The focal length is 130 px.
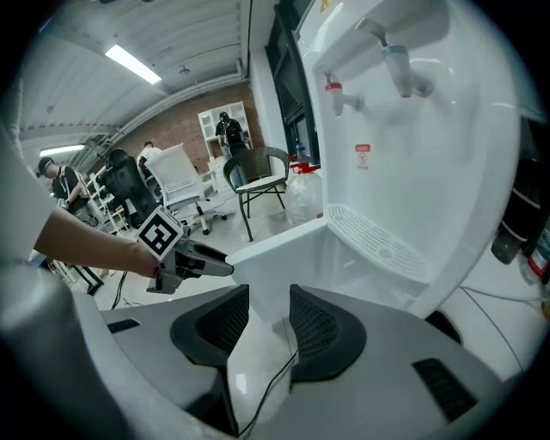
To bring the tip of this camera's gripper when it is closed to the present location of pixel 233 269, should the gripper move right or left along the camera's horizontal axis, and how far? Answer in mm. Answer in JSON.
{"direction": "left", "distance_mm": 79}

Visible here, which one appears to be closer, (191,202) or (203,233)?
(191,202)

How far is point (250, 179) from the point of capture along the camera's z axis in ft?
3.976

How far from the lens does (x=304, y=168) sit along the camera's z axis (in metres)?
0.666

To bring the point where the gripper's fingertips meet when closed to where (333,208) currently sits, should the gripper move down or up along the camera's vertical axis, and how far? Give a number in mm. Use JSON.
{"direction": "up", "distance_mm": 82}

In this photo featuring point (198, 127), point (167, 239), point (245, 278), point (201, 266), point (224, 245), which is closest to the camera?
point (167, 239)

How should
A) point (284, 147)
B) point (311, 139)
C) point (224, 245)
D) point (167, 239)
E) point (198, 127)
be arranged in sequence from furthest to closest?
point (198, 127) > point (284, 147) > point (311, 139) > point (224, 245) > point (167, 239)

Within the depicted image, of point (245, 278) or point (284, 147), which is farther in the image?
point (284, 147)

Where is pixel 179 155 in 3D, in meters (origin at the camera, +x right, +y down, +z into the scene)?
(-0.800, -0.563, 0.897)

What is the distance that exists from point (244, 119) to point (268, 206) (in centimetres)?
237.6

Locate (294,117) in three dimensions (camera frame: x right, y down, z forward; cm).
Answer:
(30.1, -145.3, 152.2)

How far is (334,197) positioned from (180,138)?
3.840 metres

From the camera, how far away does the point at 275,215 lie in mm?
1344

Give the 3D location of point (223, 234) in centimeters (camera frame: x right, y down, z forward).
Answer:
(-48.4, 13.2, 123.4)

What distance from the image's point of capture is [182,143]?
2.556 metres

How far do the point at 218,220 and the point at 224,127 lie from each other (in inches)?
62.51

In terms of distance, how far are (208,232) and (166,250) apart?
1235 mm

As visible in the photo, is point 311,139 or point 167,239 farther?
point 311,139

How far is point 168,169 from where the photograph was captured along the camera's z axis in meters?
0.966

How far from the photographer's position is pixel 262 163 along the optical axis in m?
1.172

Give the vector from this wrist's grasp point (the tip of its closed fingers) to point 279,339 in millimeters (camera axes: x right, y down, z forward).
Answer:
(34, 409, 292)

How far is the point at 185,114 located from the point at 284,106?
245.9 cm

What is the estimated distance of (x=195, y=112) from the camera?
7.466ft

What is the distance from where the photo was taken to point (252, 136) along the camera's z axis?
282.9 centimetres

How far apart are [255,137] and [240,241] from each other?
286.7 centimetres

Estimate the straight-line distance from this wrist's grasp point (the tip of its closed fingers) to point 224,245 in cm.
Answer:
105.9

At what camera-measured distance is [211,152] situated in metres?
2.745
